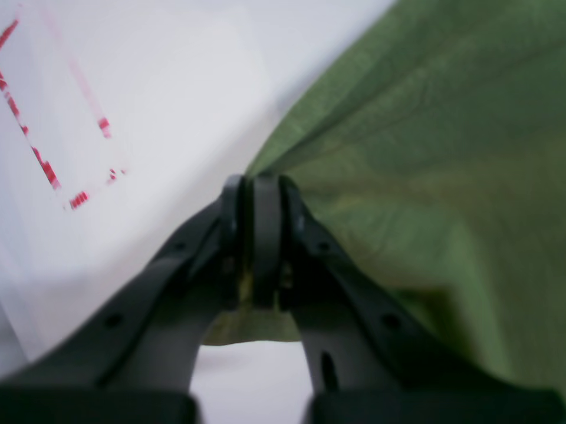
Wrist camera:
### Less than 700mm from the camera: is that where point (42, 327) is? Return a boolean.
true

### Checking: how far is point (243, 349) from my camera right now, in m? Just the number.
0.222

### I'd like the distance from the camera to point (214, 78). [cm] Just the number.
19.6

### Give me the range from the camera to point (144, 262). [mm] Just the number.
237

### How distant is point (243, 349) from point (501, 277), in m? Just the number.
0.159

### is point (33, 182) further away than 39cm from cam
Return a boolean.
false

